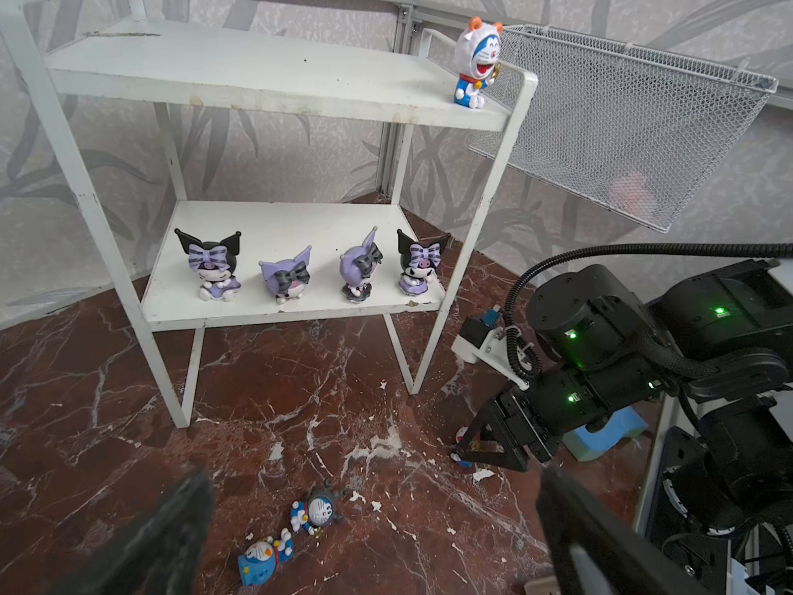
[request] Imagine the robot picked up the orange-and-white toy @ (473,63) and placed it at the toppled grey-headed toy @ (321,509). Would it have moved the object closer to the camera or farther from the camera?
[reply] farther
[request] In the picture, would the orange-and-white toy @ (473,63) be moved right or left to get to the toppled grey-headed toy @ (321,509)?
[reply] left
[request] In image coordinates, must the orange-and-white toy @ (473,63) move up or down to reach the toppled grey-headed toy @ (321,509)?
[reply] down
